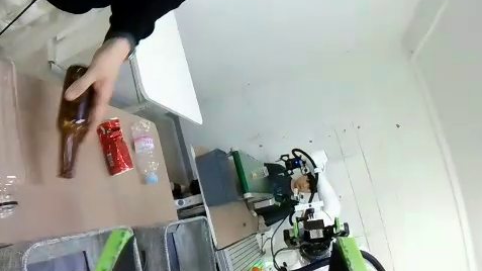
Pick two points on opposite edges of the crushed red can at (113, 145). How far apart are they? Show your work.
Physical size ≈ 12.4 cm
Endpoints: (106, 120), (122, 172)
Apparent size = sqrt((122 - 106)^2 + (172 - 120)^2) = 54 px
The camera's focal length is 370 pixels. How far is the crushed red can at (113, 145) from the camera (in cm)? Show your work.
Depth = focal length * physical size / apparent size = 370 * 12.4 / 54 = 85.0 cm
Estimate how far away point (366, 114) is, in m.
3.513
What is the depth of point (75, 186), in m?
0.681
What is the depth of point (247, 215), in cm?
267.4
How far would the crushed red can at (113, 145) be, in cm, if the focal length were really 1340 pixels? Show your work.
Depth = focal length * physical size / apparent size = 1340 * 12.4 / 54 = 307.7 cm
